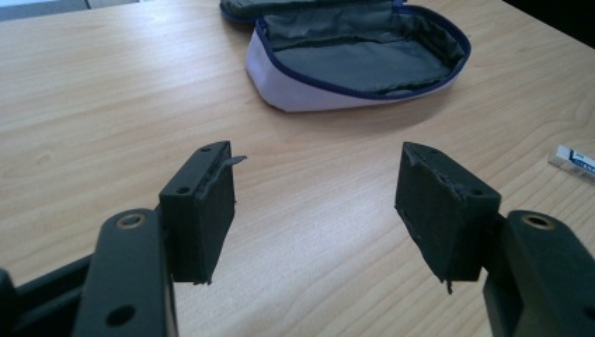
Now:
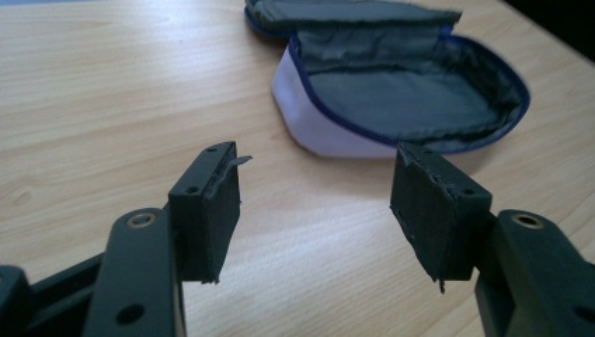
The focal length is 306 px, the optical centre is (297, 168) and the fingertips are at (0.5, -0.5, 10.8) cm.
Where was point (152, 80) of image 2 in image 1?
[142, 67]
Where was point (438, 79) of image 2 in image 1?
[396, 45]
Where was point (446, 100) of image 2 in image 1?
[403, 61]
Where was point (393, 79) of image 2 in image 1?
[354, 48]
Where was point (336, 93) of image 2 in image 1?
[303, 64]
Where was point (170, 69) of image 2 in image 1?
[157, 57]
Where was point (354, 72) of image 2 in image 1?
[318, 45]
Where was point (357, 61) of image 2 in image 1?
[320, 36]
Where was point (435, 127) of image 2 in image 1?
[391, 82]
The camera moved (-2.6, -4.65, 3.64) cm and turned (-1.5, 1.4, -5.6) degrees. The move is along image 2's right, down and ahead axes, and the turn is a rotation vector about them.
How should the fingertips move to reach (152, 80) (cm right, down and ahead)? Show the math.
Match in image 1: (142, 67)
Lens distortion: small
With the camera's turn undone = (142, 67) rotated by (1.5, -1.4, 5.6) degrees = (142, 41)
Disparity in y = 41 - 80 = -39 px
Pixels from centre = 41 - 168 = -127 px
Depth = (focal length * move down - pixels from centre * move ahead) / disparity = (306 * (-4.65) - (-127) * 3.64) / (-39) = (-1422.9 - (-462.28)) / (-39) = -960.62 / (-39) = 24.6 cm
Right of the camera = (x - centre x) * depth / focal length = (152 - 297) * 24.6 / 306 = -11.7 cm
Down from the camera = (y - centre y) * depth / focal length = (80 - 168) * 24.6 / 306 = -7.1 cm
Offset = (right, down, depth) - fingertips = (-11.7, -7.1, 24.6) - (0.5, -0.5, 10.8) = (-12.2, -6.6, 13.8) cm
If I closed now, would that point be between the fingertips? no
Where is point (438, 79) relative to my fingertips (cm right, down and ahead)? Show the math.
Match in image 1: (396, 45)
Lens distortion: small
With the camera's turn undone = (396, 45) rotated by (1.5, -1.4, 5.6) degrees = (401, 47)
Disparity in x = 401 - 438 = -37 px
Pixels from centre = 401 - 297 = 104 px
Depth = (focal length * move right - pixels from centre * move ahead) / disparity = (306 * (-2.6) - 104 * 3.64) / (-37) = (-795.6 - 378.56) / (-37) = -1174.16 / (-37) = 31.7 cm
Right of the camera: about 14.7 cm
Down from the camera: about -9.3 cm
Offset = (right, down, depth) - fingertips = (14.7, -9.3, 31.7) - (0.5, -0.5, 10.8) = (14.2, -8.8, 20.9) cm
If I closed now, would that point be between the fingertips? no
